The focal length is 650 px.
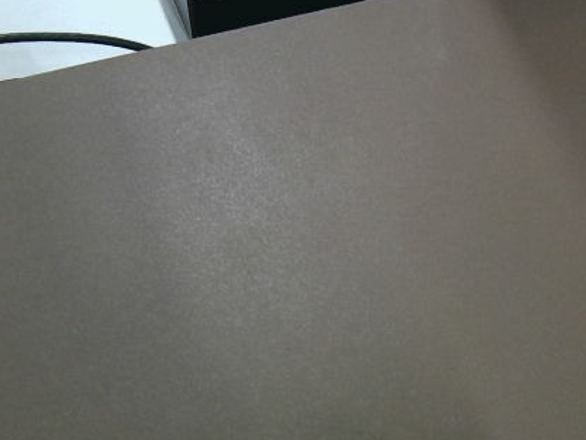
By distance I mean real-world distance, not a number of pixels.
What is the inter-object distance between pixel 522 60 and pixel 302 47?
8.2 cm

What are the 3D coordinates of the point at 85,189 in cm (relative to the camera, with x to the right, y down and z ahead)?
(-6.5, -1.0, 21.2)

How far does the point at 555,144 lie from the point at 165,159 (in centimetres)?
13.5

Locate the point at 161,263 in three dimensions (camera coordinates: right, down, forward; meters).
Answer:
(-0.040, 0.013, 0.203)

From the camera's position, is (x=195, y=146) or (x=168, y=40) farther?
(x=168, y=40)

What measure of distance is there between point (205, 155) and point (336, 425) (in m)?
0.096

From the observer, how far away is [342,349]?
0.634 ft

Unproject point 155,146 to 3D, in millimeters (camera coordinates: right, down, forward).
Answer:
(-45, -24, 220)

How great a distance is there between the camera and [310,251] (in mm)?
206

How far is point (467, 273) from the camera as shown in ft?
0.671

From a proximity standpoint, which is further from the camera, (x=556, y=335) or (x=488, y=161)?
(x=488, y=161)

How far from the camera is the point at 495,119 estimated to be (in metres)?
0.229

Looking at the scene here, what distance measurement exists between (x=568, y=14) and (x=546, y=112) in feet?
0.160

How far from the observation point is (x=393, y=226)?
0.211m

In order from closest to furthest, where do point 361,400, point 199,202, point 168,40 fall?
1. point 361,400
2. point 199,202
3. point 168,40

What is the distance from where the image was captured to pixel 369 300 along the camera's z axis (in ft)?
0.656

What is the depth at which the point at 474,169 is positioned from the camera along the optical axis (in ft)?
0.724

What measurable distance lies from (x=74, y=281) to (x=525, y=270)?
5.50 inches

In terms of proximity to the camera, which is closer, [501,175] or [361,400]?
[361,400]

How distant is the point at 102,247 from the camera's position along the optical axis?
0.670ft

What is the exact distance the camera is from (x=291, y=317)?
0.646 feet

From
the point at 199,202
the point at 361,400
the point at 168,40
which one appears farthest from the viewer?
the point at 168,40

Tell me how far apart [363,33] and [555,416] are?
0.486 ft
